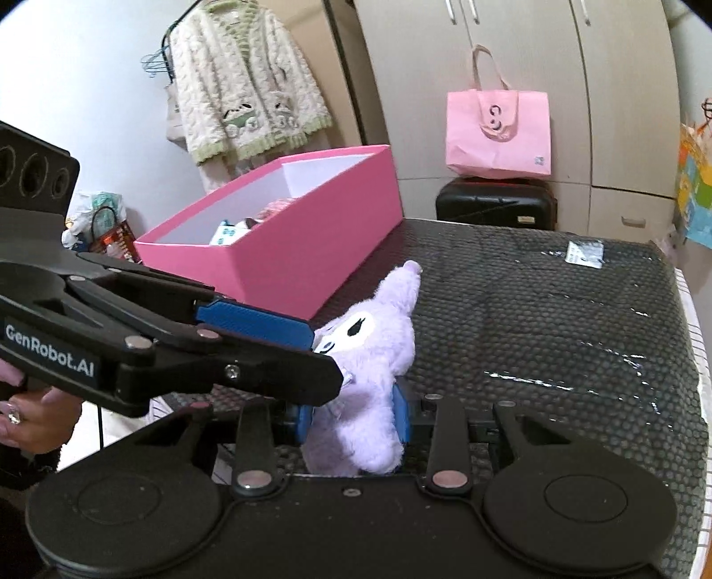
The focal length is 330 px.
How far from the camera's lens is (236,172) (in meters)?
1.089

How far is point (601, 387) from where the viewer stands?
174mm

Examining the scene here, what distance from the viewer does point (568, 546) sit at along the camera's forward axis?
31 millimetres

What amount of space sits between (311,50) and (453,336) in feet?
4.366

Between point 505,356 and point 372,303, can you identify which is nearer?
point 372,303

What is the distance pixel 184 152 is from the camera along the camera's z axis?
138.1 cm

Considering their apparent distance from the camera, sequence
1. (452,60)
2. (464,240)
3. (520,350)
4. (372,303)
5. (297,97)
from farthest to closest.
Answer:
1. (297,97)
2. (452,60)
3. (464,240)
4. (520,350)
5. (372,303)

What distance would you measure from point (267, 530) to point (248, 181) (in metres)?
0.492

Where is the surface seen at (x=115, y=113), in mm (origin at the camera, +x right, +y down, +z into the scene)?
(-1069, -888, 1015)

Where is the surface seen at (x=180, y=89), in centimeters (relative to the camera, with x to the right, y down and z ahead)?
(-55.6, -71.9, 79.8)

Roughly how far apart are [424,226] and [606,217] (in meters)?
0.878

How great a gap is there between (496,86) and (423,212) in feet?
1.791

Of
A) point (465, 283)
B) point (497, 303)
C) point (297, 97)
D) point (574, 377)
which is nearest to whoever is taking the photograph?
point (574, 377)

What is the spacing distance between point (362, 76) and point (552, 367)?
4.469ft

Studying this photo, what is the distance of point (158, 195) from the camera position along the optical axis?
133.8 centimetres

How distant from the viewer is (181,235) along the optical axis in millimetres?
380

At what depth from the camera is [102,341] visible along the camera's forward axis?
0.062 metres

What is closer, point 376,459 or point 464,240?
point 376,459

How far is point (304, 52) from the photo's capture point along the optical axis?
103.5cm

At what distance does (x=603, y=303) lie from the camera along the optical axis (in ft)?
0.748

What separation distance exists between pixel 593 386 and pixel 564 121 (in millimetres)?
964

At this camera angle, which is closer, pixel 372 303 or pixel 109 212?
pixel 372 303

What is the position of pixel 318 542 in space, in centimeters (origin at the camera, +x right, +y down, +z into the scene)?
(-0.5, 3.6, 4.2)
